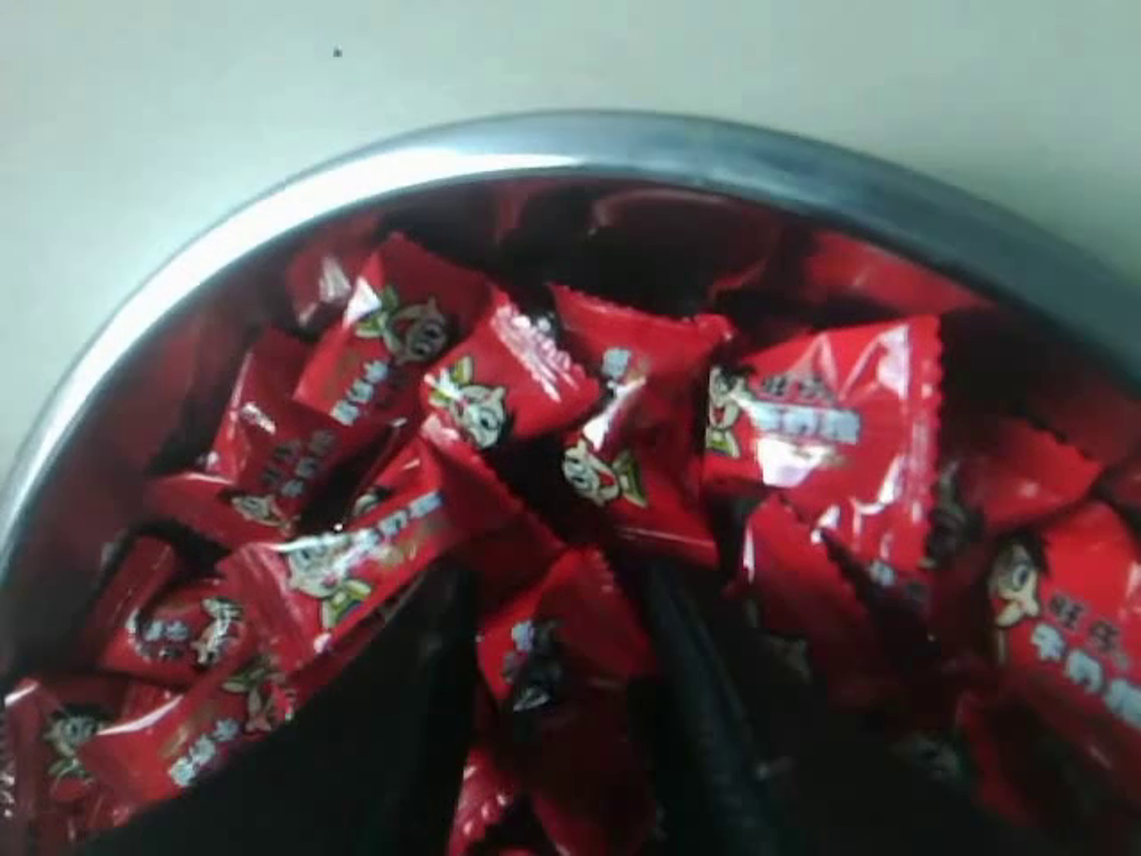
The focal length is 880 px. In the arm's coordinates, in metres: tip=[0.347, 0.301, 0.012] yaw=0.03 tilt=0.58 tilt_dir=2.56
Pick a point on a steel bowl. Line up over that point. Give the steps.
Steel bowl: pixel (73, 491)
Spot straight below the gripper: (563, 622)
Error right in the picture: about -0.097 m
Error up in the picture: about 0.011 m
Picture right, in the arm's axes = (cos(yaw), sin(yaw)) = (cos(0.03), sin(0.03)) = (1.000, 0.030)
Picture up, in the arm's axes = (-sin(yaw), cos(yaw)) = (-0.030, 1.000)
Move = error right * picture right + error up * picture up = -0.097 * (1.000, 0.030) + 0.011 * (-0.030, 1.000) = (-0.097, 0.008) m
New position = tip + move = (0.347, 0.301) + (-0.097, 0.008) = (0.250, 0.309) m
Distance to move = sqrt((-0.097)^2 + 0.008^2) = 0.097 m
Lined up to begin with (within 0.02 m)? 0.097 >= 0.02, so no
